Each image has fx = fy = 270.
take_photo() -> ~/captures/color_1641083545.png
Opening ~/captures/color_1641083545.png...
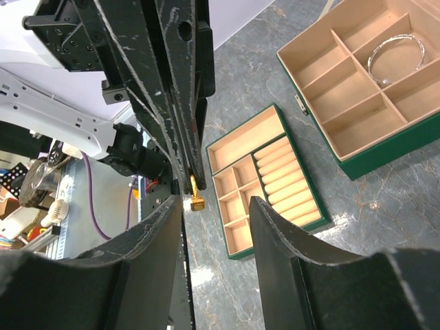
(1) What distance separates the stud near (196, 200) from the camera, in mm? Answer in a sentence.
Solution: From the viewpoint of this photo, the stud near (196, 200) is 137 mm away.
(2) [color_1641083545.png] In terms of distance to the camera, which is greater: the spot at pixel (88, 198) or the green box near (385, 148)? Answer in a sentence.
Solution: Between the green box near (385, 148) and the spot at pixel (88, 198), the one that lies farther from the camera is the spot at pixel (88, 198).
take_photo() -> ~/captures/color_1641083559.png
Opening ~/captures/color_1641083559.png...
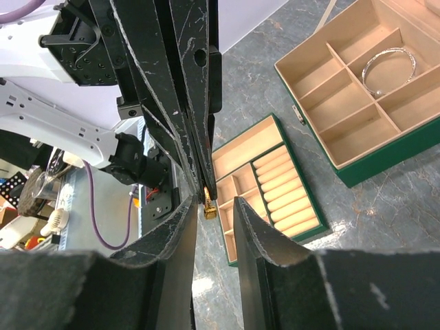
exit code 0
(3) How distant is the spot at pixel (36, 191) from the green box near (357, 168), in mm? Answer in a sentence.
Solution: The segment joining the green box near (357, 168) and the spot at pixel (36, 191) has a length of 1032 mm.
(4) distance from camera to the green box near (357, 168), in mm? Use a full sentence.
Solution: The distance between the camera and the green box near (357, 168) comes out to 323 mm.
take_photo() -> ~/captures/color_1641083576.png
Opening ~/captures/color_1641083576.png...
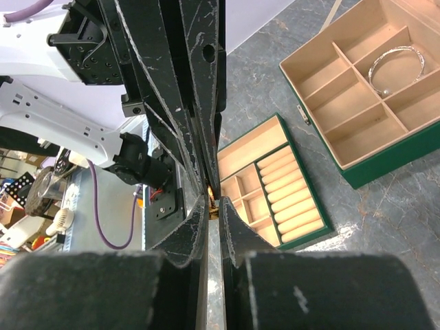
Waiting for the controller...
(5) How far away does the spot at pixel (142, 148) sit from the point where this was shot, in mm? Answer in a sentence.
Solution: In this image, the depth of the spot at pixel (142, 148) is roughly 544 mm.
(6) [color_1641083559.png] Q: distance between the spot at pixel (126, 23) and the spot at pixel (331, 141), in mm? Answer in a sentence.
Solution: The distance from the spot at pixel (126, 23) to the spot at pixel (331, 141) is 340 mm.
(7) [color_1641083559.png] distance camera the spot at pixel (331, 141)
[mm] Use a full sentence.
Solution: The distance between the camera and the spot at pixel (331, 141) comes out to 397 mm.
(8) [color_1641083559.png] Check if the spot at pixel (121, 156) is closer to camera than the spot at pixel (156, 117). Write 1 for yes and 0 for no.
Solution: 0
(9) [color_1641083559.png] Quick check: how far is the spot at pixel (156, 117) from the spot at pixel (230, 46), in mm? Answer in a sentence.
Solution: The segment joining the spot at pixel (156, 117) and the spot at pixel (230, 46) has a length of 565 mm.
